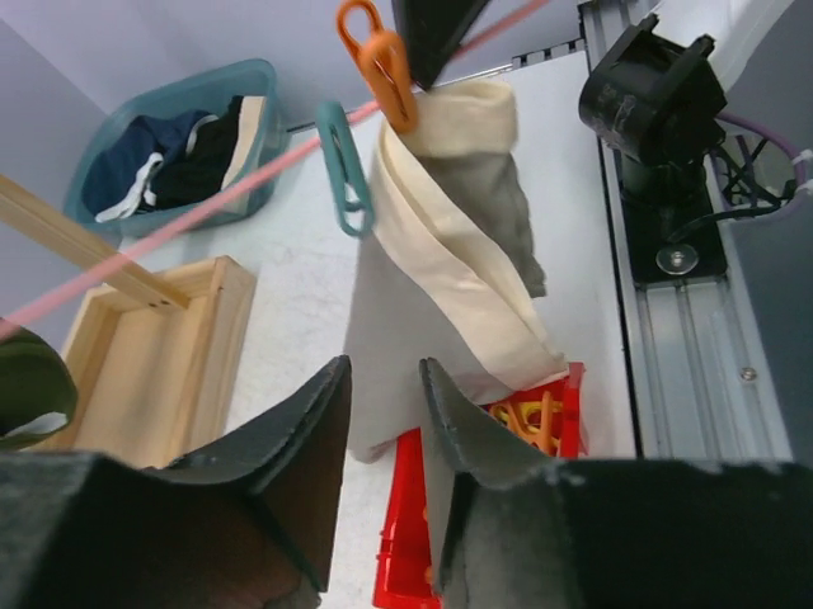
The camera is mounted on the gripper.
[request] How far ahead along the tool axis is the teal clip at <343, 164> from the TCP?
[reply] 9.7 cm forward.
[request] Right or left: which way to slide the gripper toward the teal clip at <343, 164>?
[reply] Should be left.
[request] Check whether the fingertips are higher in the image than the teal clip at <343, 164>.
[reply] No.
